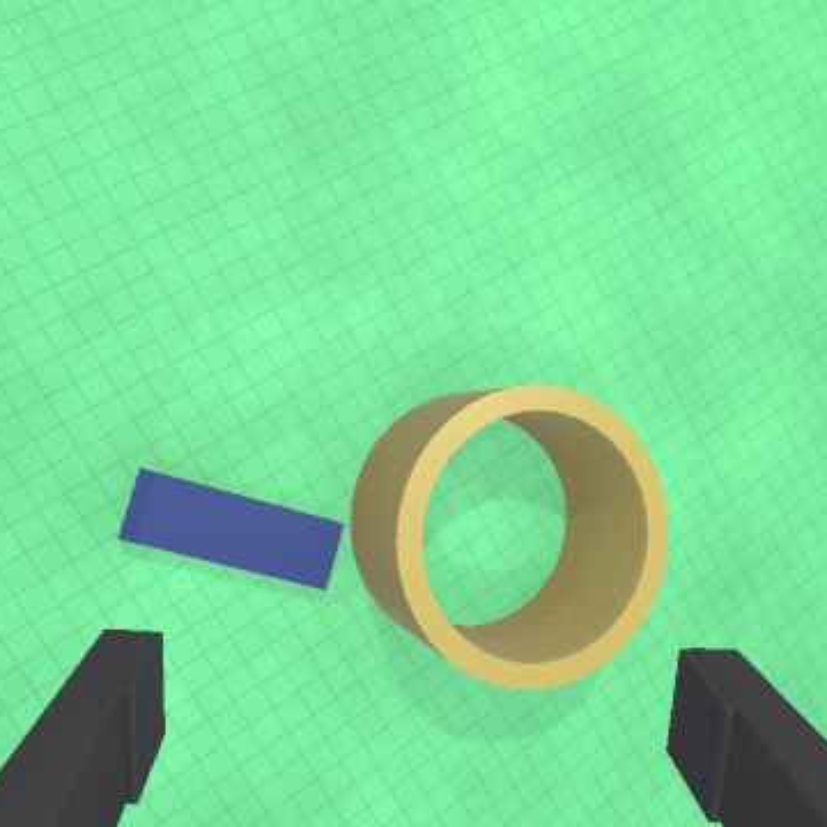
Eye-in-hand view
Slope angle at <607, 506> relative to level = 90°
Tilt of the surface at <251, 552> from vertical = 90°
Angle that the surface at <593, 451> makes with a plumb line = 0°
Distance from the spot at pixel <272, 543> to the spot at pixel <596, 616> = 10.7 centimeters
